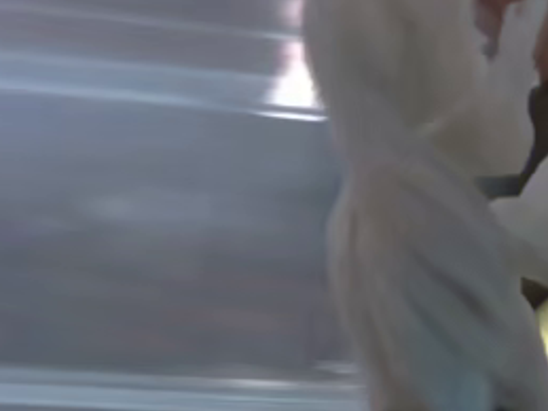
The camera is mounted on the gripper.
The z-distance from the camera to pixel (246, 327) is 0.283 metres.
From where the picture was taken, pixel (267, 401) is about 0.274 metres away.
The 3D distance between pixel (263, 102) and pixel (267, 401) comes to 0.123 metres.
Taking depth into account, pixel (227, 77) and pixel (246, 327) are 0.106 metres apart.
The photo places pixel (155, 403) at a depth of 0.278 metres.
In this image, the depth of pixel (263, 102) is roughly 0.303 metres.
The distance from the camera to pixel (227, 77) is 0.307 metres.
